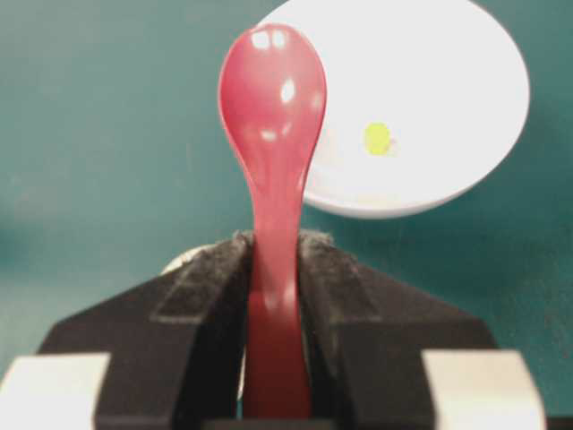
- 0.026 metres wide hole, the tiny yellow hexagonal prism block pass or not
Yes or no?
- yes
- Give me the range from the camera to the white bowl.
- around 0.337 metres
